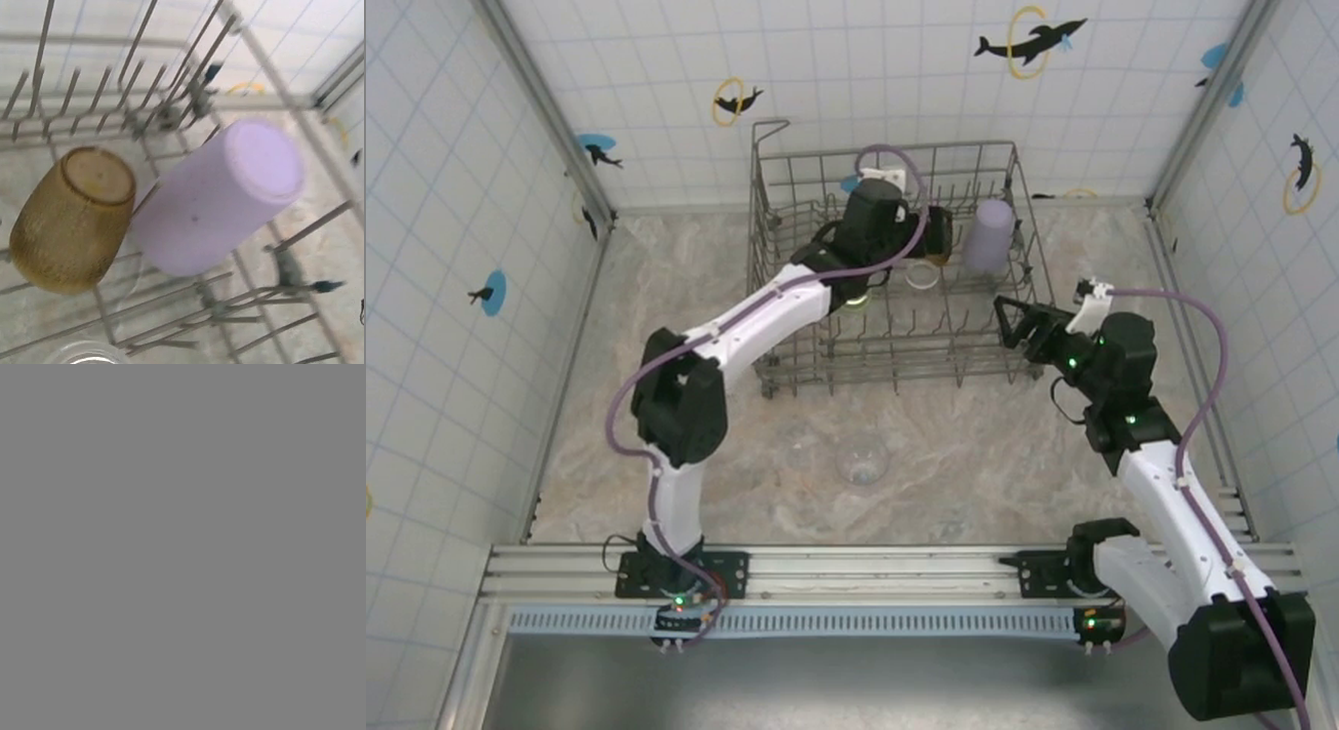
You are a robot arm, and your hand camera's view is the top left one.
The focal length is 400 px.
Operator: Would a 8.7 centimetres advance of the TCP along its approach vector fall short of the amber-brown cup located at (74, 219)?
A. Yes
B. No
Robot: A. Yes
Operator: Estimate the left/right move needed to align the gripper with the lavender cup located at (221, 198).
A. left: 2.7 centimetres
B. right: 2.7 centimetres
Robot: B. right: 2.7 centimetres
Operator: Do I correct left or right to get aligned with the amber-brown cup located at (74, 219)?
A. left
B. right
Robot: A. left
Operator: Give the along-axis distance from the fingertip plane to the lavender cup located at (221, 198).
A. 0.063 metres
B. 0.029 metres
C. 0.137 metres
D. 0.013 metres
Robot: C. 0.137 metres
